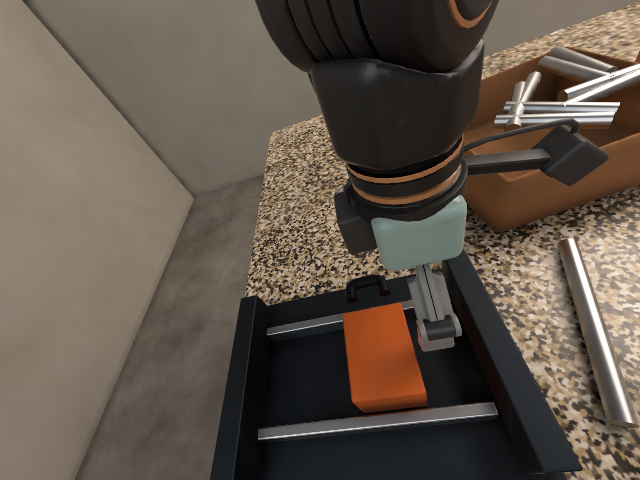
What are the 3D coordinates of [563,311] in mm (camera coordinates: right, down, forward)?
(251, 74, 278)

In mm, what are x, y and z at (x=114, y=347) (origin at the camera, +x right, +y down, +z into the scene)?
(-1137, 595, 1488)

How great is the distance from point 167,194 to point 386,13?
8.121 ft

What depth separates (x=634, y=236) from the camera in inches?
11.89

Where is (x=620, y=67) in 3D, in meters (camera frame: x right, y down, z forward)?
(0.411, -0.236, 0.368)

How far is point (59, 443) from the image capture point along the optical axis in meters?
1.167

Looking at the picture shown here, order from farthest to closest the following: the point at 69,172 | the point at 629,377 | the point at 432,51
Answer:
the point at 69,172 > the point at 629,377 > the point at 432,51

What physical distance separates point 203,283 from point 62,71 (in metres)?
1.502

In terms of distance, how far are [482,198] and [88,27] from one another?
2.347 meters

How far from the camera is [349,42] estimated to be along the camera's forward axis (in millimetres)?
92

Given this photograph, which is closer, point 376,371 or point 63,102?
point 376,371

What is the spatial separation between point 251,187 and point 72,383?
1645 millimetres

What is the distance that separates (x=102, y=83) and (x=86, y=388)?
1877 mm

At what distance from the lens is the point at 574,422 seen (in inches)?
8.84

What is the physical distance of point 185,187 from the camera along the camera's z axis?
245.4 cm

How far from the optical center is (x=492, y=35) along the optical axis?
5.635 feet

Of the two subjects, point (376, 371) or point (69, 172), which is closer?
point (376, 371)

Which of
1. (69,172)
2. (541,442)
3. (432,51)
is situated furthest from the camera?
(69,172)

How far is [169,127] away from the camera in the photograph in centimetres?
204.8

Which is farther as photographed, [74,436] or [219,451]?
[74,436]

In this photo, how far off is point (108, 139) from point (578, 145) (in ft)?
7.646

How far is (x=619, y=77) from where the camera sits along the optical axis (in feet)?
1.073

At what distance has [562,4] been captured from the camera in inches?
63.78
